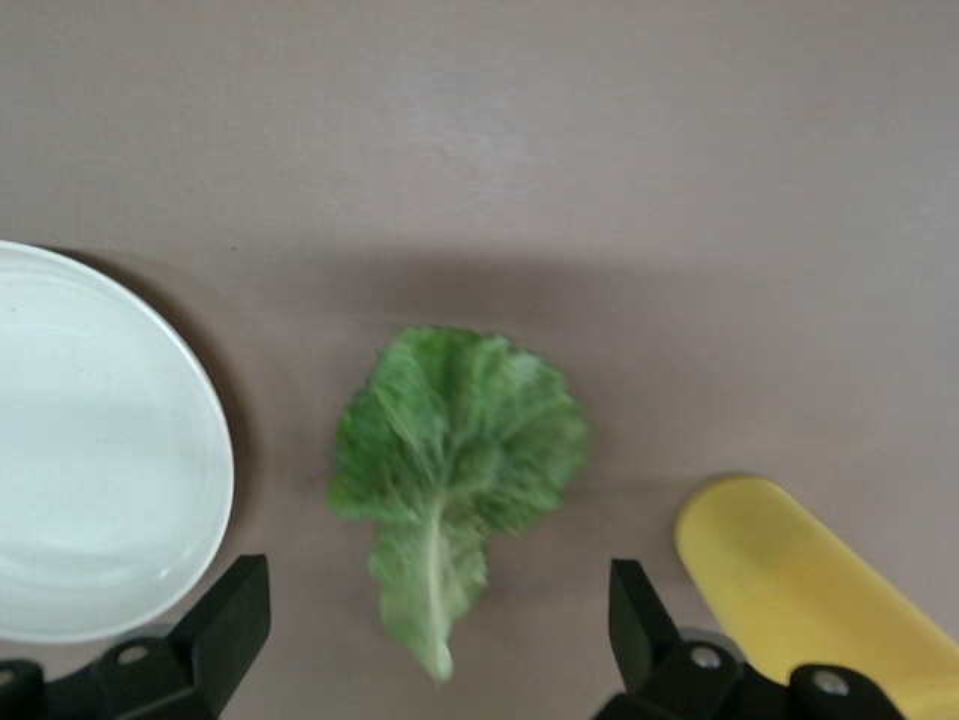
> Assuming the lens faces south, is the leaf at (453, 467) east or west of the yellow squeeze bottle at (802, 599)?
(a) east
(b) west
a
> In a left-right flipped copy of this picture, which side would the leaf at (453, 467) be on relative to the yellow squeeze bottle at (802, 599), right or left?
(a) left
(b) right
b
